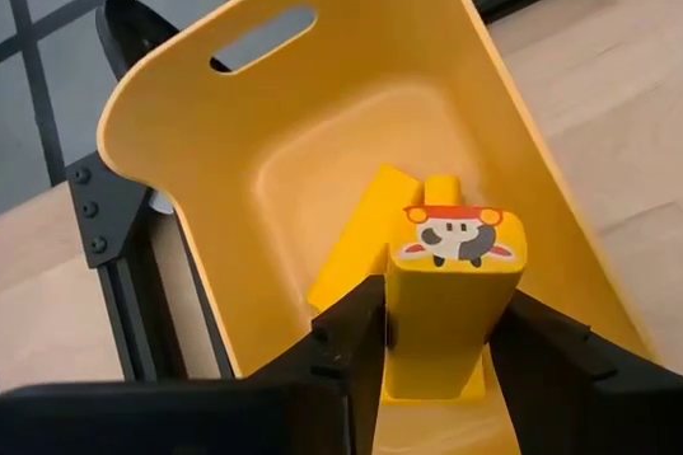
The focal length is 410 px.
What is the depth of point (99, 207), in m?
0.21
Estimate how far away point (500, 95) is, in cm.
13.1
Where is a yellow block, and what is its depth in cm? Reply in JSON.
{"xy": [458, 247], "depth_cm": 7.5}
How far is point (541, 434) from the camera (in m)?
0.07
